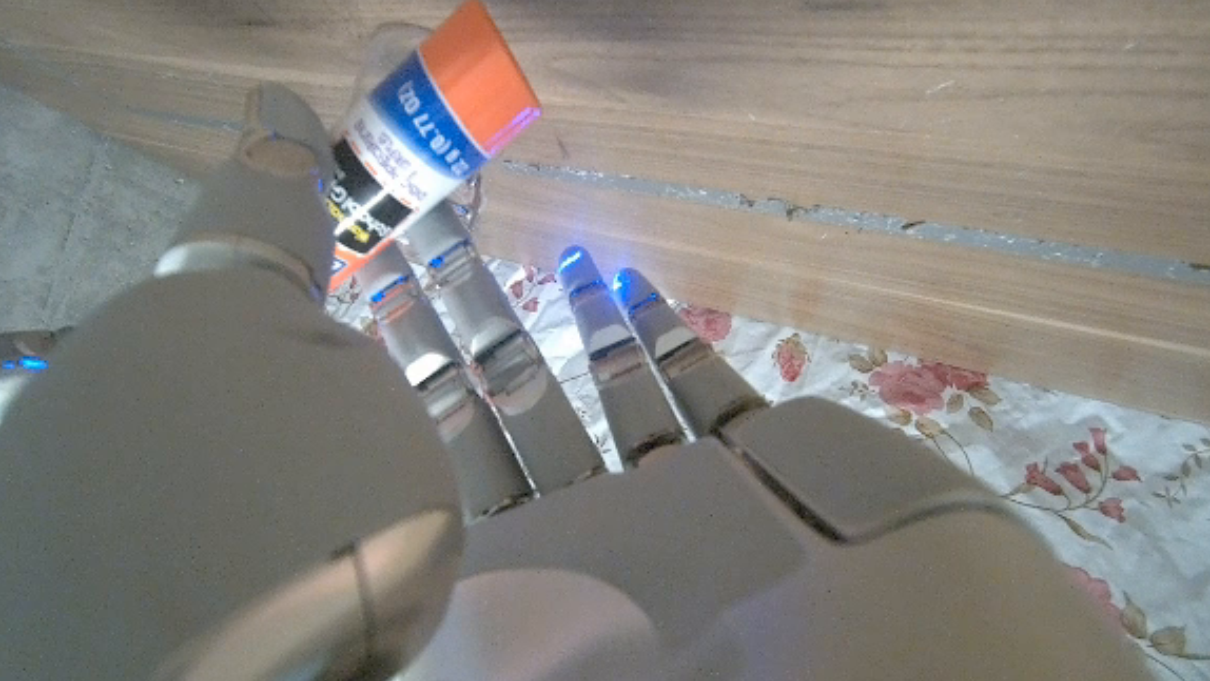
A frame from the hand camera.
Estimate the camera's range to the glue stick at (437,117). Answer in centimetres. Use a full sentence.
The distance from the camera to the glue stick at (437,117) is 10.2 centimetres.
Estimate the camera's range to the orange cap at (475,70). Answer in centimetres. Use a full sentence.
The distance from the camera to the orange cap at (475,70) is 9.9 centimetres.
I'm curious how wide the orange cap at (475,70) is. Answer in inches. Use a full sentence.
The width across the orange cap at (475,70) works out to 0.6 inches.
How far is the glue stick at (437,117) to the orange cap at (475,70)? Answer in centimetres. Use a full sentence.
The estimated distance from the orange cap at (475,70) to the glue stick at (437,117) is 1.2 centimetres.
